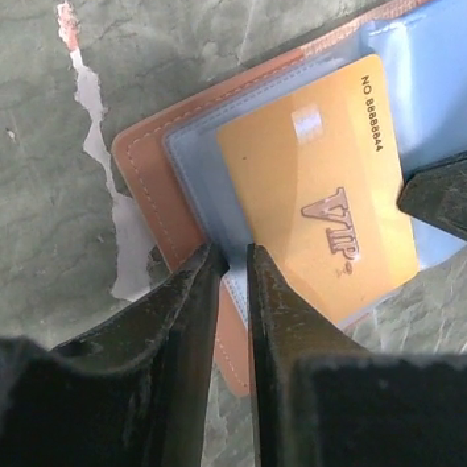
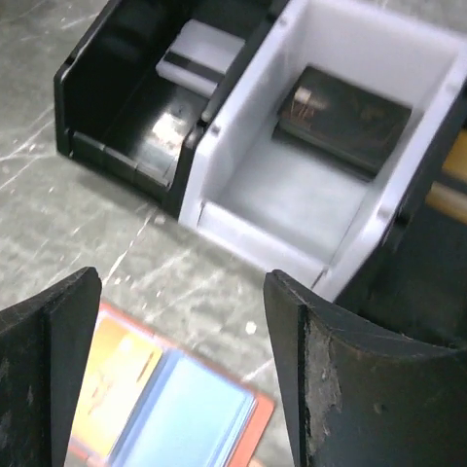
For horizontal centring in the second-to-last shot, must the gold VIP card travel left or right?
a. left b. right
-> a
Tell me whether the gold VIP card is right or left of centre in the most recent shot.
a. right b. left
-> b
